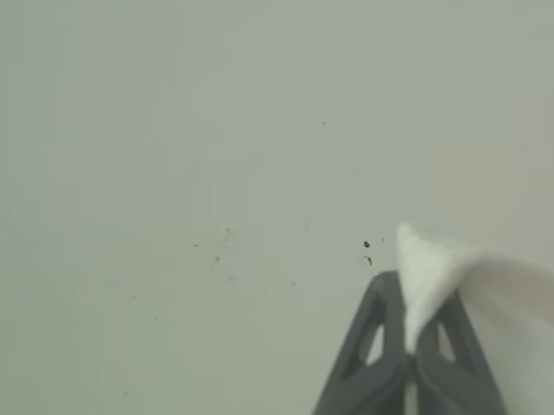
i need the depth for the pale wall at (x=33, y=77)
440 mm.
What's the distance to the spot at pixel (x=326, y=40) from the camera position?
440 mm.
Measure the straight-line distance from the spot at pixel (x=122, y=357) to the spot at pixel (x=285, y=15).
272 mm.
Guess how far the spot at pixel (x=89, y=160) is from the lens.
441 mm.
